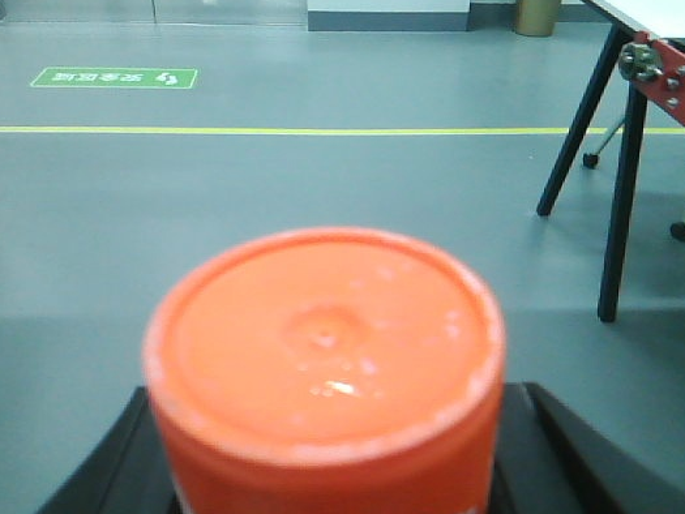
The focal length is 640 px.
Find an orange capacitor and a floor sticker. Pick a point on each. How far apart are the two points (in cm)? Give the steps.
Orange capacitor: pixel (326, 393), depth ≈ 8.4 cm
Floor sticker: pixel (114, 77), depth ≈ 315.4 cm
Offset across the image ≈ 135.4 cm
Depth offset = 315.4 - 8.4 = 307.0 cm
Straight-line distance = √(offset across the image² + depth offset²) = √(135.4² + 307.0²) = 335.5 cm
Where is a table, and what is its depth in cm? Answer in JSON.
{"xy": [655, 0], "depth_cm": 145.3}
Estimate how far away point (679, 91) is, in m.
1.03
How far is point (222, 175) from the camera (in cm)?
232.9
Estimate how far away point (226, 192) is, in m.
2.23
